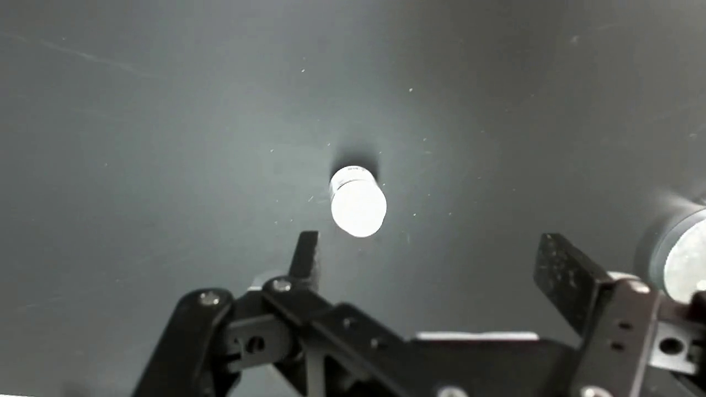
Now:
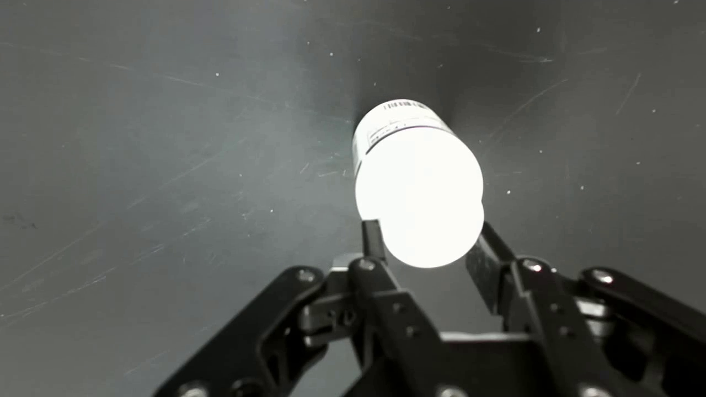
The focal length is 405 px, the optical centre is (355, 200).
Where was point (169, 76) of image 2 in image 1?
[248, 151]
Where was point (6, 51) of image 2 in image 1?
[166, 134]
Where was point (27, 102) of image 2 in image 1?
[170, 159]
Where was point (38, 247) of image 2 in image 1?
[153, 239]
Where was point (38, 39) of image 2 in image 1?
[184, 130]
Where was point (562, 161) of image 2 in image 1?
[439, 200]
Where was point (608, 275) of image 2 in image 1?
on the gripper
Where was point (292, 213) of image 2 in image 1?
[302, 223]
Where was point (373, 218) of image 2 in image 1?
moved
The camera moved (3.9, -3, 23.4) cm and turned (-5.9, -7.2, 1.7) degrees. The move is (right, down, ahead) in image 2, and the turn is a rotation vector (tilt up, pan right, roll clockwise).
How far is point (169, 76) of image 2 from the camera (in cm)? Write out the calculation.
In image 1: (248, 151)
Lens distortion: small
Corrected for the turn = (248, 151) rotated by (5.9, 7.2, -1.7) degrees = (298, 112)
Disparity in x = 298 − 169 = 129 px
Pixels from centre = 298 − 355 = -57 px
Depth = (focal length × move right − pixels from centre × move ahead) ÷ disparity = (405 × 3.9 − (-57) × 23.4) ÷ 129 = (1579.5 − (-1333.8)) ÷ 129 = 2913.3 ÷ 129 = 22.6 cm
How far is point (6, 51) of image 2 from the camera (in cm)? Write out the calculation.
In image 1: (166, 134)
Lens distortion: small
Corrected for the turn = (166, 134) rotated by (5.9, 7.2, -1.7) degrees = (219, 99)
Disparity in x = 219 − 6 = 213 px
Pixels from centre = 219 − 355 = -136 px
Depth = (focal length × move right − pixels from centre × move ahead) ÷ disparity = (405 × 3.9 − (-136) × 23.4) ÷ 213 = (1579.5 − (-3182.4)) ÷ 213 = 4761.9 ÷ 213 = 22.4 cm
